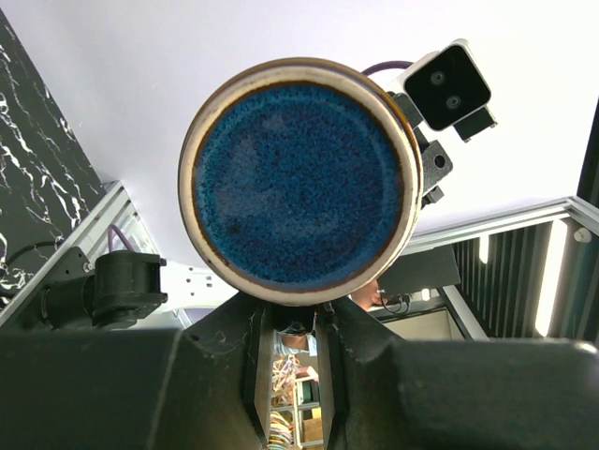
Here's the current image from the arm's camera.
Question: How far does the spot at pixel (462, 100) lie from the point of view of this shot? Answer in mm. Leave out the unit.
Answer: 228

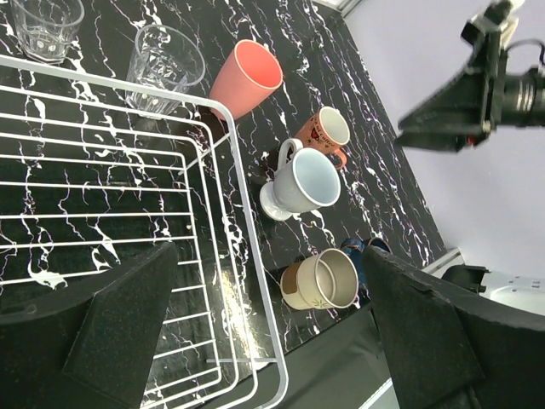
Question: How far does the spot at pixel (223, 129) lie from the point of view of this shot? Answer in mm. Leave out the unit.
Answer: 511

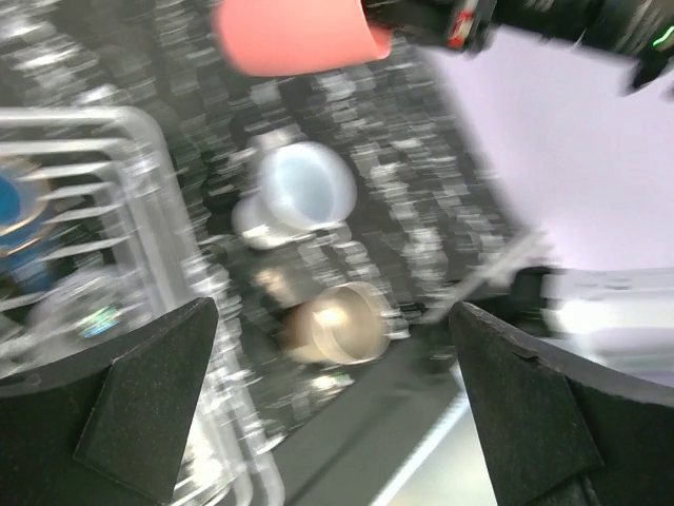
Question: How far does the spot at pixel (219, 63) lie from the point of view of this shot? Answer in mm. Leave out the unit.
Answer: 492

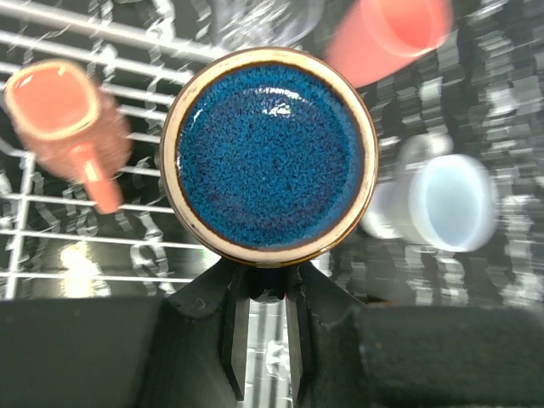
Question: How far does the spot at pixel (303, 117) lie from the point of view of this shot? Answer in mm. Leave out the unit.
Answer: 95

